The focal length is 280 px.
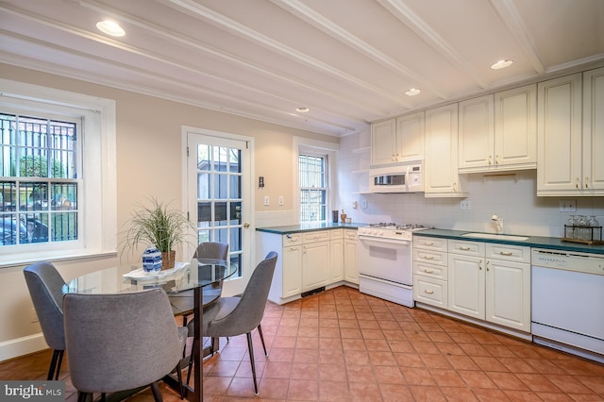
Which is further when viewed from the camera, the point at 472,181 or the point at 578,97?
the point at 472,181

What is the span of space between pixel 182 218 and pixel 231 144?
1.09 metres

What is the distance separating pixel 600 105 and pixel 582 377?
2135 millimetres

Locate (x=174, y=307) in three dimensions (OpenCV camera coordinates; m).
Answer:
(-0.94, 0.78, 2.06)

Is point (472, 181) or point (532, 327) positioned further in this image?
point (472, 181)

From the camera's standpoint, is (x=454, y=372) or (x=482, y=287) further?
(x=482, y=287)

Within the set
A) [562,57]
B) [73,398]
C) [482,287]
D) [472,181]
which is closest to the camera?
[73,398]

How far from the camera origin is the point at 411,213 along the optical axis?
3893mm

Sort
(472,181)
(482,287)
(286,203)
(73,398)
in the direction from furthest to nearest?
1. (286,203)
2. (472,181)
3. (482,287)
4. (73,398)

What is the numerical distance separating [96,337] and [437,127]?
142 inches

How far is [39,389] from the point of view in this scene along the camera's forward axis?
1813 millimetres

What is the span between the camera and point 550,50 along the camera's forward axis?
7.21 ft

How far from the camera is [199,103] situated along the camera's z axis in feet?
10.6

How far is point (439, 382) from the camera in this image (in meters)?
1.96

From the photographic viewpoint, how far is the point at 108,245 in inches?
104

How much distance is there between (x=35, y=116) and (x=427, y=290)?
4.18 meters

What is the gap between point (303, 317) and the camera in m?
3.06

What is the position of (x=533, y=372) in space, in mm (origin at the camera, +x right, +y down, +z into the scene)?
(1720, 1272, 2076)

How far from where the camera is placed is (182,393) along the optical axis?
180cm

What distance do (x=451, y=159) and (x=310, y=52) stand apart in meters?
2.08

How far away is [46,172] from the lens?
2.48 meters

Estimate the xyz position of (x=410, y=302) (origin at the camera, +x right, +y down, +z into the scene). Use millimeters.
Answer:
(1279, 1201, 3309)

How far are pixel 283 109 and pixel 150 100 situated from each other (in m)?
1.49
